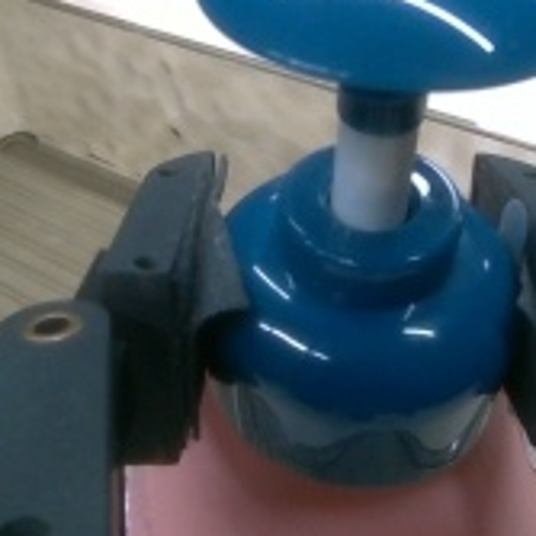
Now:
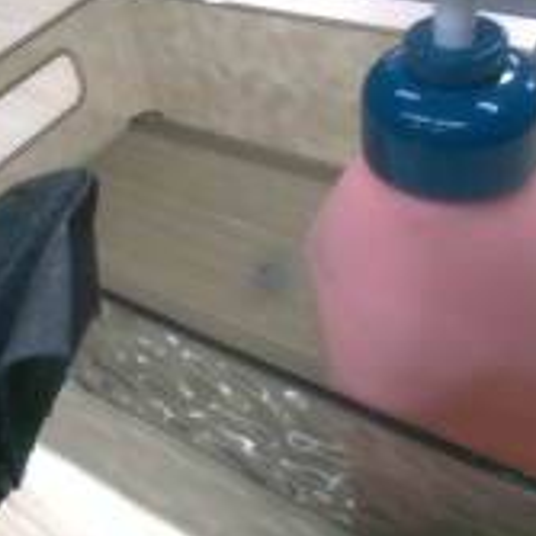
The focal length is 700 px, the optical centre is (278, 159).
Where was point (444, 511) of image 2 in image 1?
out of view
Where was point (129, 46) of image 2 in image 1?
out of view
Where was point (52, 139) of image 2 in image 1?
out of view
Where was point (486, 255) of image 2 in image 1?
out of view
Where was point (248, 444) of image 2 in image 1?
out of view
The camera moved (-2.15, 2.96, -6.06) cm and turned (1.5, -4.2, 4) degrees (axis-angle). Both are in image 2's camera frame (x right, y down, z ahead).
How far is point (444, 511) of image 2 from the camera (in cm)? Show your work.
Match in image 1: out of view, so can't triangulate
Depth ≈ 16.4 cm
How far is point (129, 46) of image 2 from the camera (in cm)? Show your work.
Match in image 1: out of view, so can't triangulate
Depth ≈ 35.2 cm
